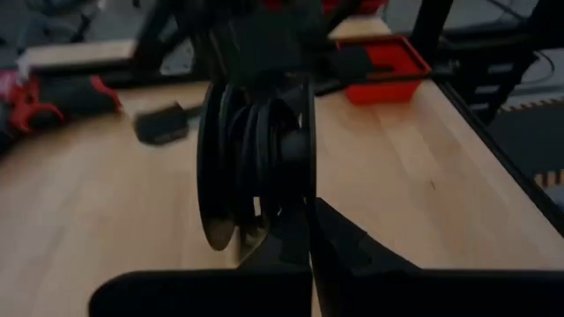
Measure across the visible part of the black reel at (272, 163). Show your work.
Actual size ~ 4.4 cm
Opposite edges: (197, 166), (315, 162)
Apparent size = sqrt((315 - 197)**2 + (166 - 162)**2) = 118 px
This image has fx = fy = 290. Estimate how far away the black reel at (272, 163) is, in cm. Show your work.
Depth = focal length * actual size / apparent size = 290 * 4.4 / 118 = 10.8 cm
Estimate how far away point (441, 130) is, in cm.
38.5
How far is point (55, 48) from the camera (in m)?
0.572
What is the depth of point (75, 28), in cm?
236.5
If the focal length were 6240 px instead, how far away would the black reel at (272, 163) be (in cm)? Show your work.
Depth = focal length * actual size / apparent size = 6240 * 4.4 / 118 = 232.7 cm
